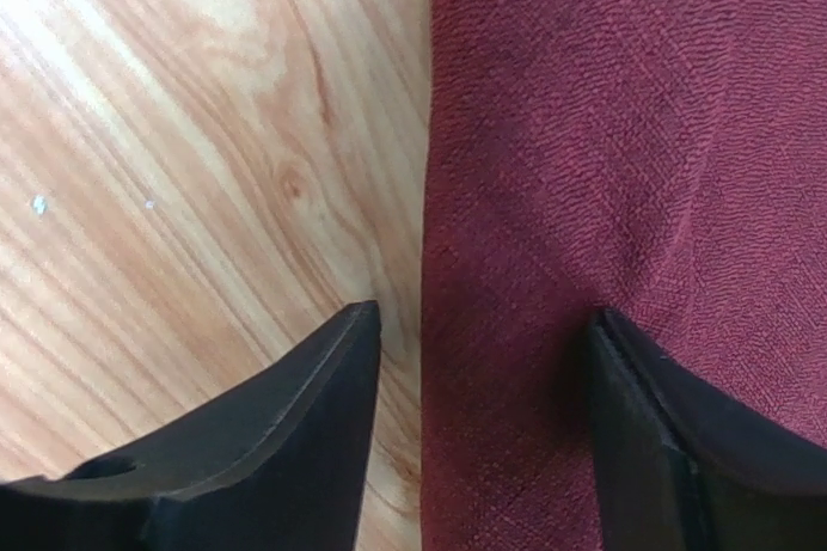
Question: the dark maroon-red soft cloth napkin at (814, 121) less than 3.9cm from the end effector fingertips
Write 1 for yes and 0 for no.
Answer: 0

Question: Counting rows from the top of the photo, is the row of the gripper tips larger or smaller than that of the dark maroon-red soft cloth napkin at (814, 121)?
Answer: larger

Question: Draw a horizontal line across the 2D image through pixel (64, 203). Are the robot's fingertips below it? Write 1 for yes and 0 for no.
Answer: 1

